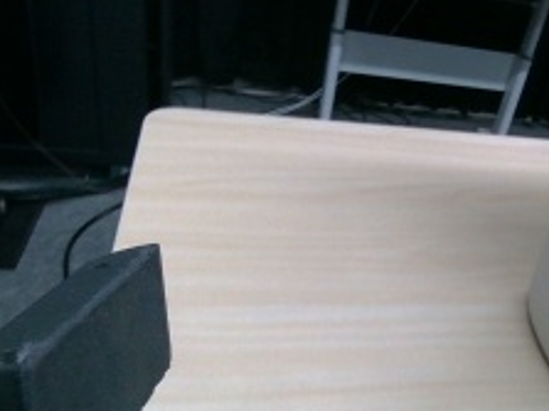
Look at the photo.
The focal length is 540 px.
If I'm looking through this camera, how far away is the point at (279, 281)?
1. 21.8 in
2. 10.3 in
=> 2.
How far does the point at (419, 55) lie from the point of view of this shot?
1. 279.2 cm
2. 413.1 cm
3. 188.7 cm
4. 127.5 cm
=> 3.
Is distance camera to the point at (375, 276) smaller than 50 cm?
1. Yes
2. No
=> 1.
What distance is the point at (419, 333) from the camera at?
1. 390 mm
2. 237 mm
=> 2.
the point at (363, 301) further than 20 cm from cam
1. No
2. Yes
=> 2.
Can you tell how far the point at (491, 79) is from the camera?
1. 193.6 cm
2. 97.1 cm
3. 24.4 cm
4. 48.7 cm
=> 1.
